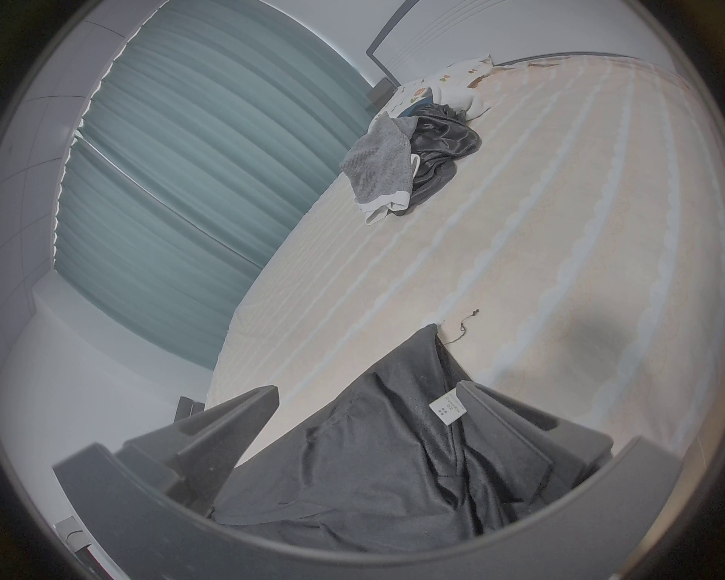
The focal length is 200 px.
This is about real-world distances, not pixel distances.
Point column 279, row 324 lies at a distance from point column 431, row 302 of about 412 millimeters.
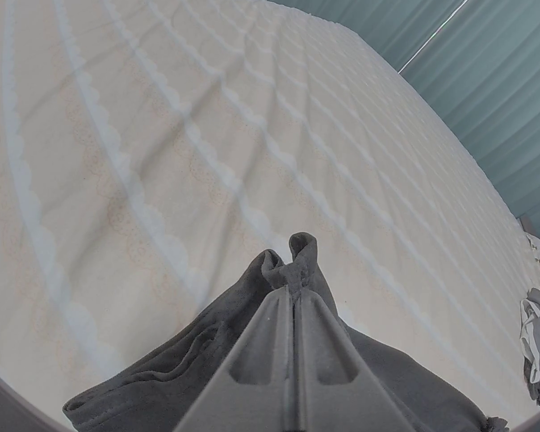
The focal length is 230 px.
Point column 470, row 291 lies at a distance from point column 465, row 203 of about 300 millimeters.
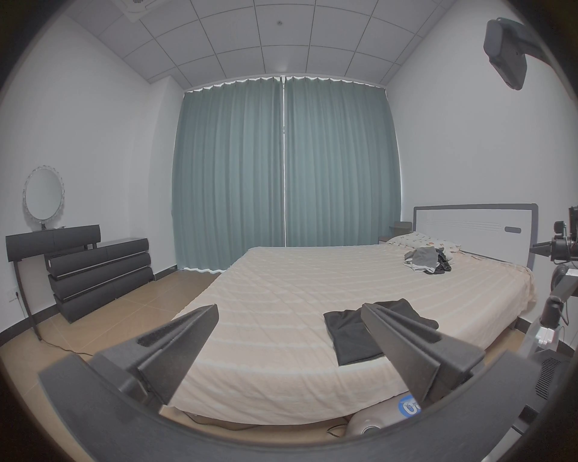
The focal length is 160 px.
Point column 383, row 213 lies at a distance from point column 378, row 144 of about 1017 millimeters.
